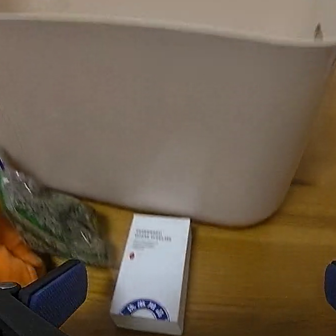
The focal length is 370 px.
Q1. i wonder if the white carton at <155, 272> is wider than 70 mm
Answer yes or no.
A1. no

Q2. How far back from the lens is the white carton at <155, 272>? I need it in mm. Roughly is fine. Answer in a sentence.
A2. It's 172 mm away.

